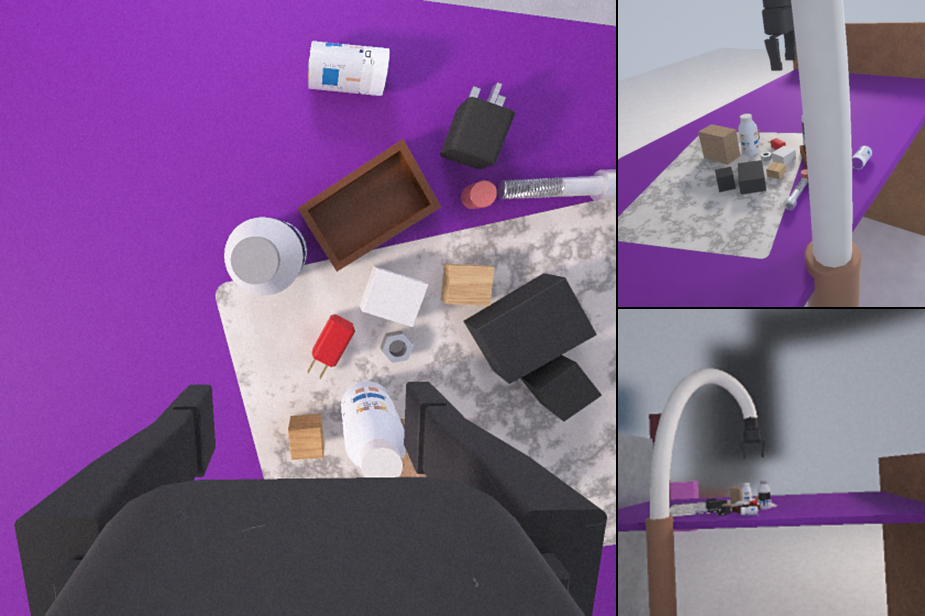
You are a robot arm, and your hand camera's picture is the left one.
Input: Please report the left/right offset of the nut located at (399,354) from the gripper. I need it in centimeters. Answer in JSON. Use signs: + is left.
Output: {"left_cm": -8.6}
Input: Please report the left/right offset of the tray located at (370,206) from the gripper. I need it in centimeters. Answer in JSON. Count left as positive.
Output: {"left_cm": -5.6}
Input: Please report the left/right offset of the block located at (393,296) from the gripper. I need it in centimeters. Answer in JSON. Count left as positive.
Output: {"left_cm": -7.4}
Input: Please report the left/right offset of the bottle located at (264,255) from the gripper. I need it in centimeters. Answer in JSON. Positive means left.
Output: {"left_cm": 2.7}
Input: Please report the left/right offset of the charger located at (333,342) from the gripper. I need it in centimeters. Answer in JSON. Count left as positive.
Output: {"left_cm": -2.2}
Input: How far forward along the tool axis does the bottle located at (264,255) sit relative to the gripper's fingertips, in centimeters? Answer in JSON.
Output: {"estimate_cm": 10.9}
